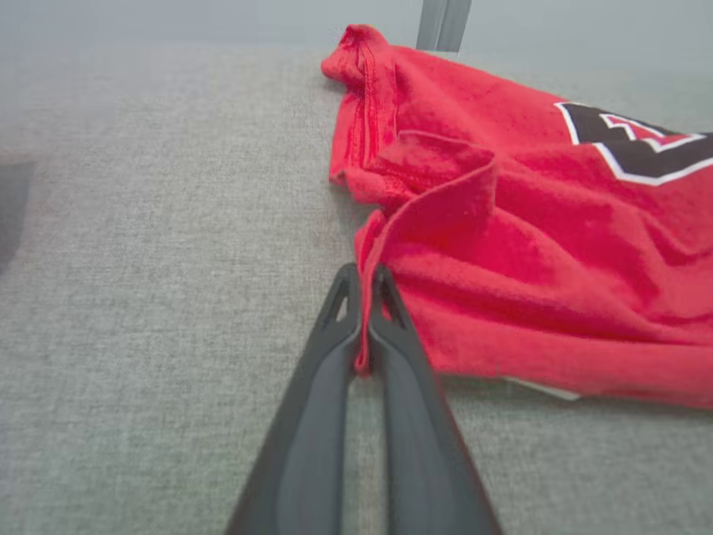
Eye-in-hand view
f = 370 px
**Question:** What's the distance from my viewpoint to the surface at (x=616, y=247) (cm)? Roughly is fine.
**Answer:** 13 centimeters or so.

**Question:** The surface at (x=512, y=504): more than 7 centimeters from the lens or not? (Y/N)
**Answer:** Y

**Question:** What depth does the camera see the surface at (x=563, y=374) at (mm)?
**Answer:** Approximately 112 millimeters.

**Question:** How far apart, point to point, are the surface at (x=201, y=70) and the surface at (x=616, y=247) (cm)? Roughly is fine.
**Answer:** About 27 centimeters apart.

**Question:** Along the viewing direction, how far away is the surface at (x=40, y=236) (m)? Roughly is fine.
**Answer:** Roughly 0.14 meters from the viewpoint.

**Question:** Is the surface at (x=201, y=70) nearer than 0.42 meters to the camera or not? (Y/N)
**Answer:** Y

